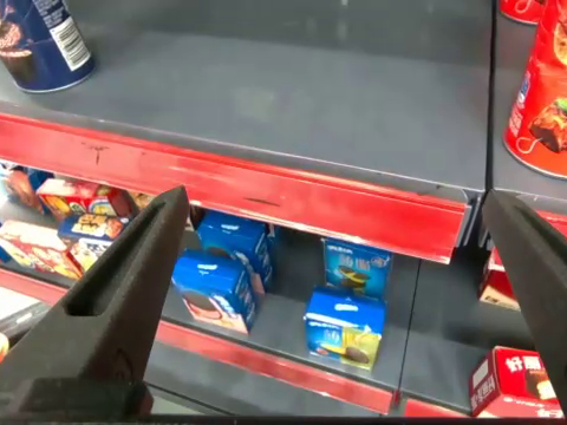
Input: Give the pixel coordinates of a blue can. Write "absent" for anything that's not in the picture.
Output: (37, 47)
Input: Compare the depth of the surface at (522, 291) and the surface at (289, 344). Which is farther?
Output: The surface at (289, 344)
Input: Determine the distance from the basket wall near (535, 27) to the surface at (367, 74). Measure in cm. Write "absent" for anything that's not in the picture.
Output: absent
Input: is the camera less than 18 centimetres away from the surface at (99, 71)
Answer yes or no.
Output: No
